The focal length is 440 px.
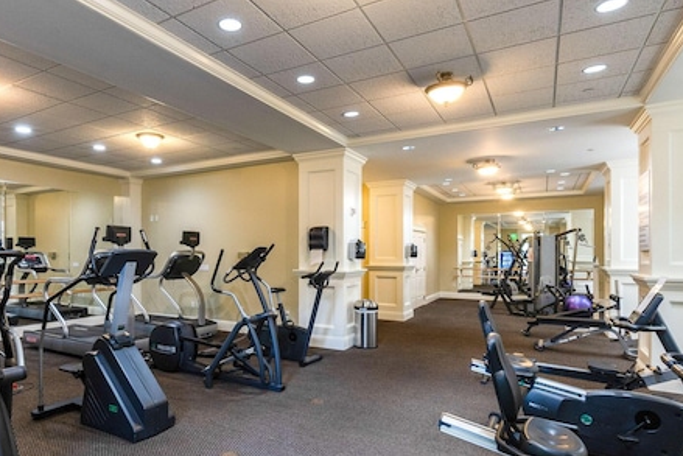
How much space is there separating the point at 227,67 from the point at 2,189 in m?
5.54

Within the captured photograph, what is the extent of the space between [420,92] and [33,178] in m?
6.03

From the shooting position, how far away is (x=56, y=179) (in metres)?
6.87

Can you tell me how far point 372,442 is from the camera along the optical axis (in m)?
3.09

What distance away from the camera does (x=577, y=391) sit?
3.10 m

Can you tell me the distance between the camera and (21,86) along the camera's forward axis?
3825 millimetres

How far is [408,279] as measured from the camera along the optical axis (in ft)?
30.0

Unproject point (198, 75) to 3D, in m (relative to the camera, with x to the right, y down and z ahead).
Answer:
(-1.18, -1.23, 3.52)

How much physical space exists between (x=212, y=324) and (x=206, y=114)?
347 cm

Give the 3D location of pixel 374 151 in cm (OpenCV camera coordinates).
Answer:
(42, -106, 644)

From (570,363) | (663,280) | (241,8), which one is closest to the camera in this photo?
(241,8)

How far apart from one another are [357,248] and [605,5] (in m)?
3.86

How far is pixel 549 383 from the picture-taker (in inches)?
126

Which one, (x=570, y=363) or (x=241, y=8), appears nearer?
(x=241, y=8)

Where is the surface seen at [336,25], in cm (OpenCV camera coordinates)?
(-6, -137, 313)

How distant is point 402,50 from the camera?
356 centimetres

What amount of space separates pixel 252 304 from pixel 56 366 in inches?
122

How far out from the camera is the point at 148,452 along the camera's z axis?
2691 mm

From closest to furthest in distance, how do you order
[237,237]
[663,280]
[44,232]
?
1. [663,280]
2. [237,237]
3. [44,232]

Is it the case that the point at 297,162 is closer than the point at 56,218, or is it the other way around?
the point at 297,162

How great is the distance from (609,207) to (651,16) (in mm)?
5126

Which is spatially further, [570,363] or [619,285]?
[619,285]

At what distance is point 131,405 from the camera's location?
9.52 ft
